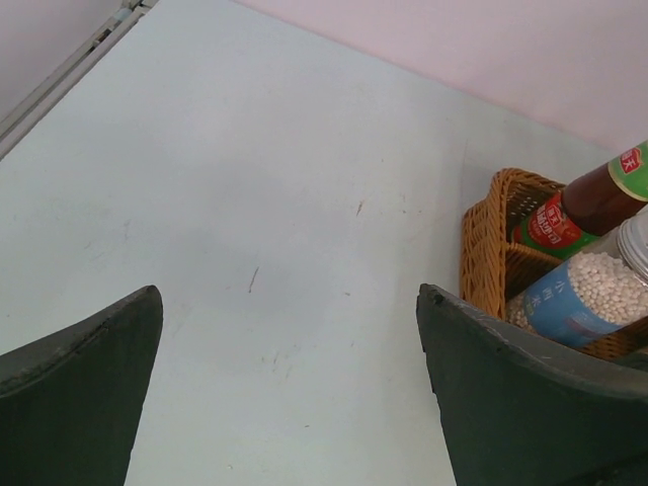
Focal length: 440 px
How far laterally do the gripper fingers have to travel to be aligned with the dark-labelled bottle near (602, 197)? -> right 24.8 cm
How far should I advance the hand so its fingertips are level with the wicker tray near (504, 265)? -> roughly 13.6 cm
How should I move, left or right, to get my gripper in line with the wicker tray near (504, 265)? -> right
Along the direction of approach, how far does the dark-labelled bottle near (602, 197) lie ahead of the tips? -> roughly 16.5 cm
